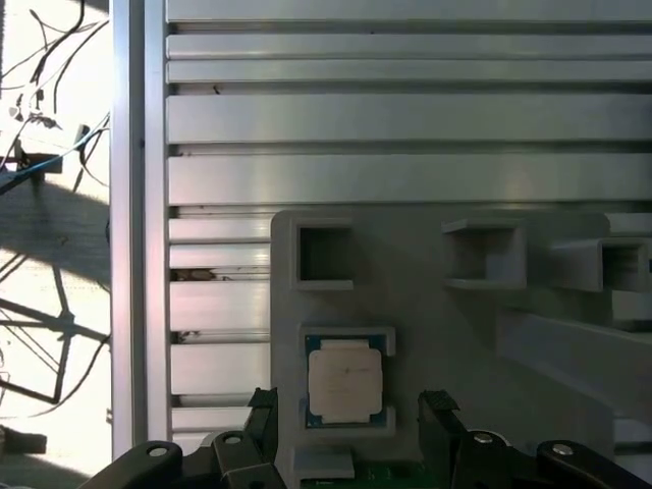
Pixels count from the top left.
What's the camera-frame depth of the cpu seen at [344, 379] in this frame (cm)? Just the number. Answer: 23.3
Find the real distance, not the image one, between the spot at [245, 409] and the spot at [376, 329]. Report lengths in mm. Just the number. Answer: 97
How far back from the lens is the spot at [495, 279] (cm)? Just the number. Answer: 24.0
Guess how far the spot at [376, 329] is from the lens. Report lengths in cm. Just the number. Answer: 23.8
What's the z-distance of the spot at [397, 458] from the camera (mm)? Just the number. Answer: 248
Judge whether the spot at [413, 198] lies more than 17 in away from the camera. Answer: No.
